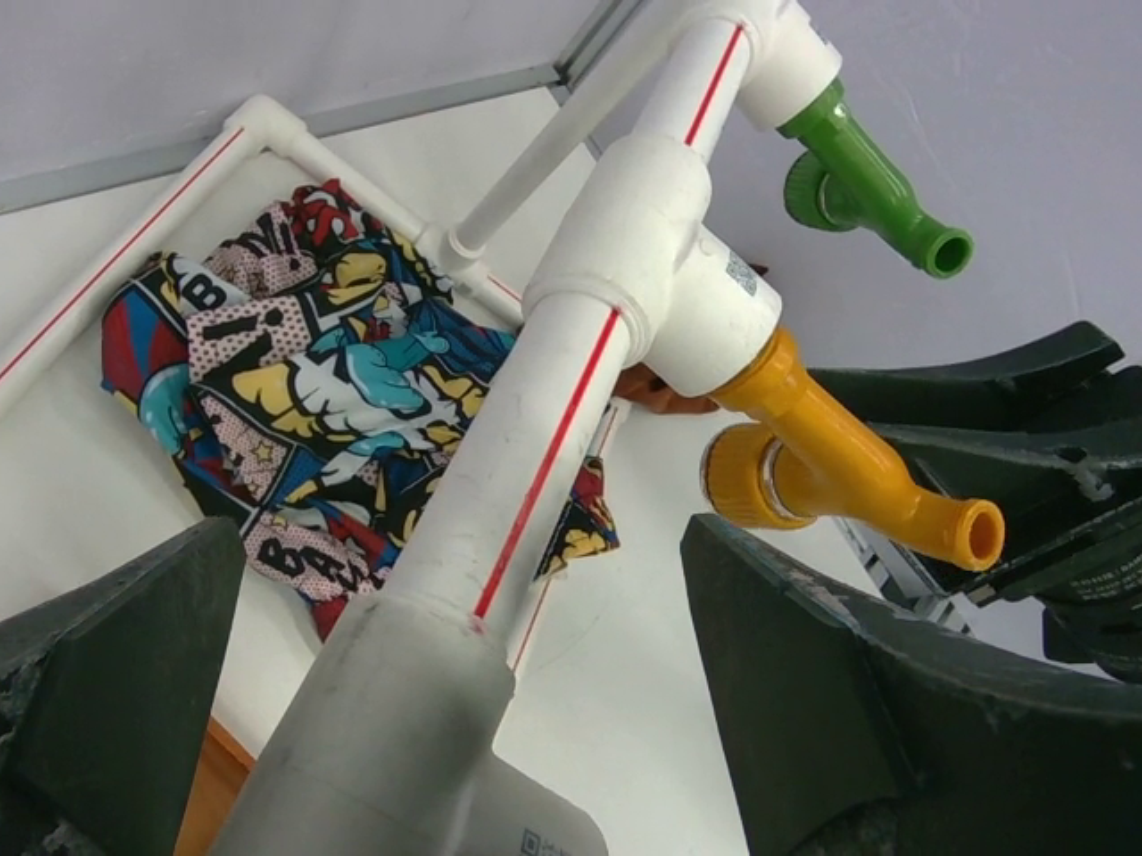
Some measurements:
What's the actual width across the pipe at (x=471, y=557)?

About 0.024 m

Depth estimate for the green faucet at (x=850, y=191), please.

About 0.316 m

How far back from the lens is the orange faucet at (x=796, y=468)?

About 0.239 m

